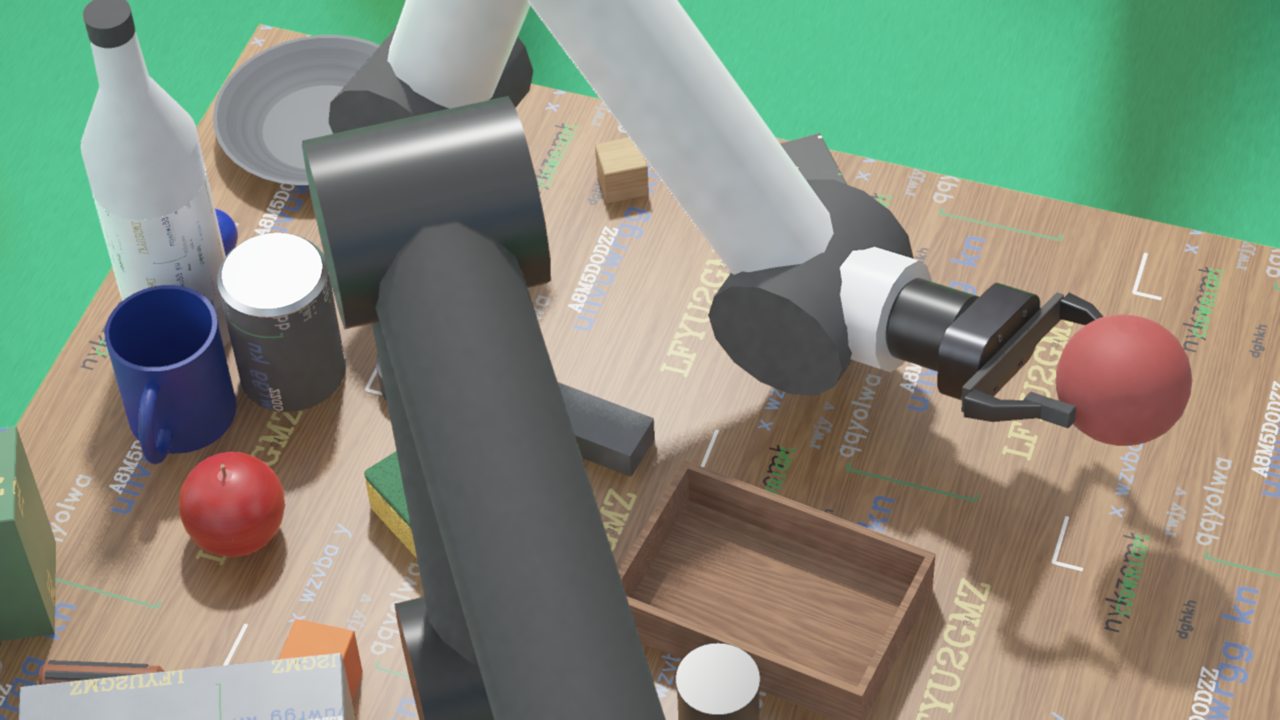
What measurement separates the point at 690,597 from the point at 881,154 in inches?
45.59

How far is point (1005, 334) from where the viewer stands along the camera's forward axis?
1.747m

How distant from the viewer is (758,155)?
5.746ft

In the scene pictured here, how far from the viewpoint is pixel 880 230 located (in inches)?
71.27

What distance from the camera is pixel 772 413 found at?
188.0cm

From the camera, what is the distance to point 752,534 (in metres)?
1.812

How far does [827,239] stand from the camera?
179.0cm

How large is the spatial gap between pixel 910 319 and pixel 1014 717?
26.1 centimetres

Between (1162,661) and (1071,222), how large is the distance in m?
0.376

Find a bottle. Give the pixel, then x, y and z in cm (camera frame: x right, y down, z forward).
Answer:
(147, 170), at (-31.8, -12.3, 177.9)

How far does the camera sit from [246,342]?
1839 millimetres

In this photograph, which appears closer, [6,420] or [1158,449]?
[1158,449]

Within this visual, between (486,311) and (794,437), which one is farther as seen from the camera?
(794,437)

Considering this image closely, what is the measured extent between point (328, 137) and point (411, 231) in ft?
0.228

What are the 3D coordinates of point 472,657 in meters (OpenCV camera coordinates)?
(-0.091, 0.162, 1.495)

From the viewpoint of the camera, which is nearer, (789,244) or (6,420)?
(789,244)

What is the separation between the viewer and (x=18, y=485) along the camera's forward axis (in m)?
1.715

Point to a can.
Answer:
(282, 322)

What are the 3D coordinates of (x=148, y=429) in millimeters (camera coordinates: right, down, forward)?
(-322, 46, 1804)
